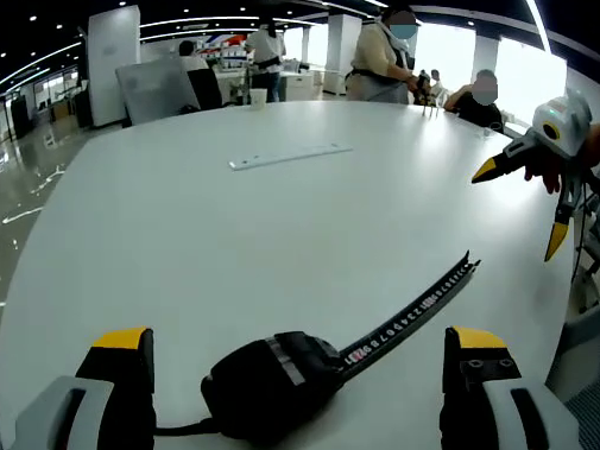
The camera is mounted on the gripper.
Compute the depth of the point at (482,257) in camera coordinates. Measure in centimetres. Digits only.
30.8
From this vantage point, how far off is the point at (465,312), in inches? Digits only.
9.1
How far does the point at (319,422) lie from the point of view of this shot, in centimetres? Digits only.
15.1
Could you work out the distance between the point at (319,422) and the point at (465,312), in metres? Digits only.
0.199
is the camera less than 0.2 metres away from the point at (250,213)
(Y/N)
N
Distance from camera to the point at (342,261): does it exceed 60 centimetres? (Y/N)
N
